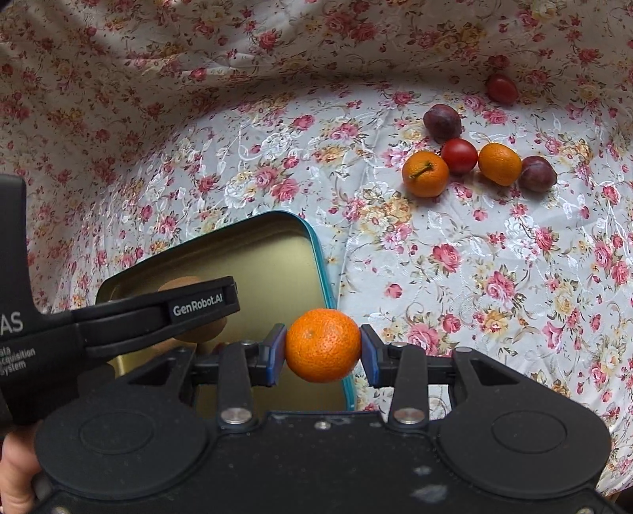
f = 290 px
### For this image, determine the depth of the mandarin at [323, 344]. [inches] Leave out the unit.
5

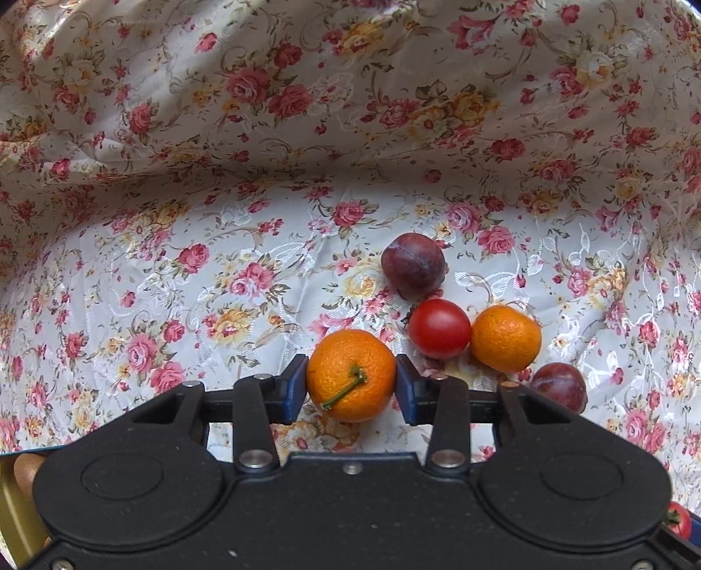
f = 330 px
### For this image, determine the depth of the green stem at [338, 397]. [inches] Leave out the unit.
5

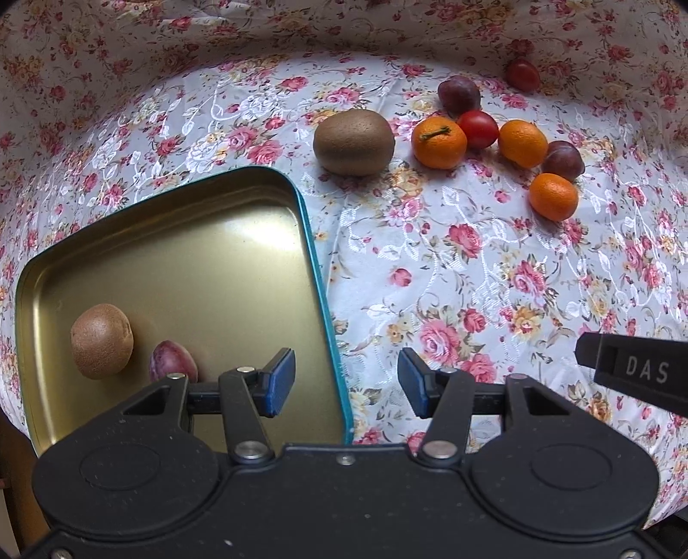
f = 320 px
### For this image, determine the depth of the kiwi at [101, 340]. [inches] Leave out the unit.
7

